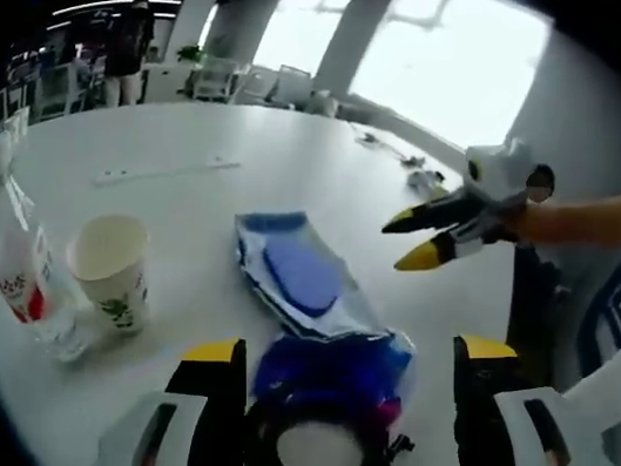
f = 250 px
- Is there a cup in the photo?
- Yes, there is.
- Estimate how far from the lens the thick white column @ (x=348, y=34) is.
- It's roughly 224.0 cm from the lens.
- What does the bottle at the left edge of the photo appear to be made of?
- Clear plastic
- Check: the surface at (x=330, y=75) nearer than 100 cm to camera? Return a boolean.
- False
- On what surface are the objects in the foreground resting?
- They are resting on a white table.
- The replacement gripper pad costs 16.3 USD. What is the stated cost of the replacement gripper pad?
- 16.3 USD
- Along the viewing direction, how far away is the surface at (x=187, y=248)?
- Roughly 26.6 cm.
